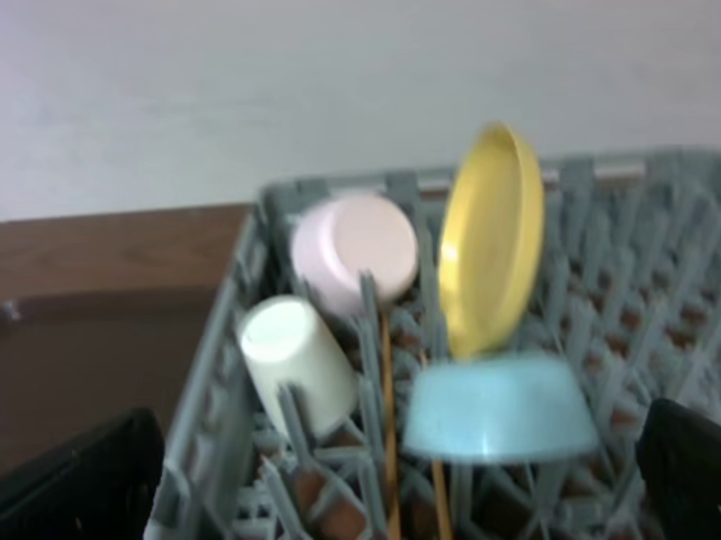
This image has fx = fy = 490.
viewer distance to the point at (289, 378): 13.0 in
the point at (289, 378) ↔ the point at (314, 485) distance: 3.3 in
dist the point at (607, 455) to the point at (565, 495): 1.8 in
